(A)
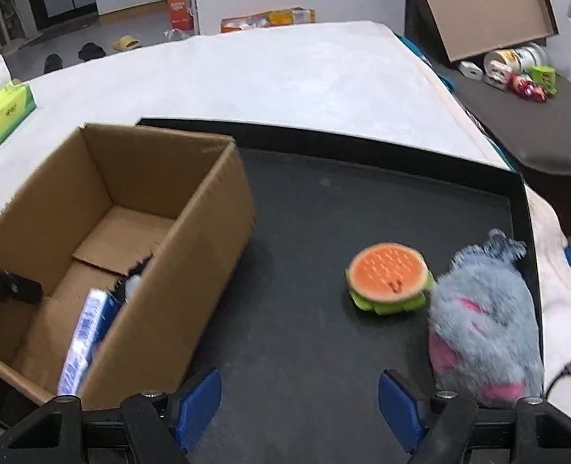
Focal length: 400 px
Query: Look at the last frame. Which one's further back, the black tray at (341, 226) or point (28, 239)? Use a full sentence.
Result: Between the black tray at (341, 226) and point (28, 239), the greater distance from the camera belongs to the black tray at (341, 226).
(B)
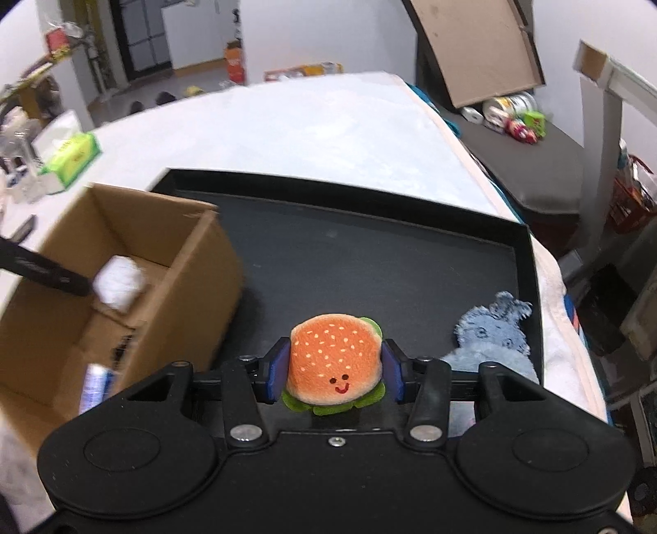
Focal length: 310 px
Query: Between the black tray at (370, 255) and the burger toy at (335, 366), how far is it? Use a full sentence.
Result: The estimated distance from the black tray at (370, 255) to the burger toy at (335, 366) is 17.0 cm.
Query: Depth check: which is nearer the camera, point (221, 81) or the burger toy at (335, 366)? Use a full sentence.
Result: Of point (221, 81) and the burger toy at (335, 366), the camera is closer to the burger toy at (335, 366).
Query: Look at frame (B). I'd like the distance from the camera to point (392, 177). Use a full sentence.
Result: The camera's distance to point (392, 177) comes out to 36.2 cm.
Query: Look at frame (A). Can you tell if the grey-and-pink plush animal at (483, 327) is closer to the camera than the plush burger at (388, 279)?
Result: yep
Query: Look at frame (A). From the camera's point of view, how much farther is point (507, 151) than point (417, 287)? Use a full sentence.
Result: The distance from the camera to point (507, 151) minus the distance to point (417, 287) comes out to 20.1 cm.
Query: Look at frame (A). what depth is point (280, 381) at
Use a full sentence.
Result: The camera sees point (280, 381) at a depth of 25.9 cm.
